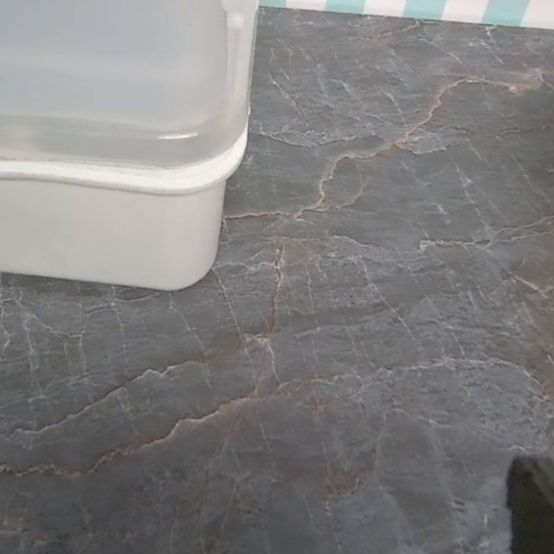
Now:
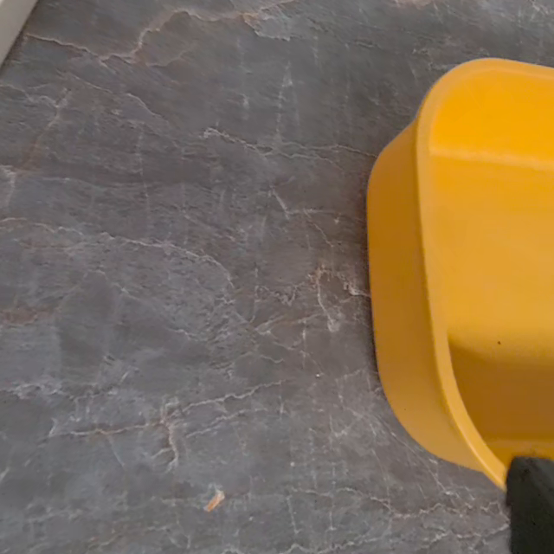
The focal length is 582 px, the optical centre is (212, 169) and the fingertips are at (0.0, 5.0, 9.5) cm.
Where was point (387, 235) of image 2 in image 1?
out of view
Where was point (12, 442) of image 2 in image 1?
out of view
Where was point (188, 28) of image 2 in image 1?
[355, 168]
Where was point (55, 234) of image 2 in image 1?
[334, 385]
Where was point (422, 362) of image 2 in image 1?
out of view
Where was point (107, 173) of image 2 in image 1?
[353, 311]
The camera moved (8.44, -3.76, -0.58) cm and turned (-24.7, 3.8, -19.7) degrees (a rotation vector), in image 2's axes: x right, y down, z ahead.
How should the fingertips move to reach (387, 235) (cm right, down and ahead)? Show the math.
In image 1: out of view, so can't triangulate
Depth by eye ≈ 24.9 cm
Right of the camera ≈ 7.5 cm
Down from the camera ≈ 2.6 cm
From the fingertips = (right, down, depth) - fingertips = (7.5, 2.6, 24.9) - (0.0, 5.0, 9.5) = (7.5, -2.4, 15.4) cm
Between the fingers? no
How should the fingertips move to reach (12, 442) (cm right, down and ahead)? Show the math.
In image 1: out of view, so can't triangulate
Depth by eye ≈ 21.4 cm
Right of the camera ≈ -7.4 cm
Down from the camera ≈ 9.4 cm
From the fingertips = (right, down, depth) - fingertips = (-7.4, 9.4, 21.4) - (0.0, 5.0, 9.5) = (-7.4, 4.4, 11.9) cm
Between the fingers? no
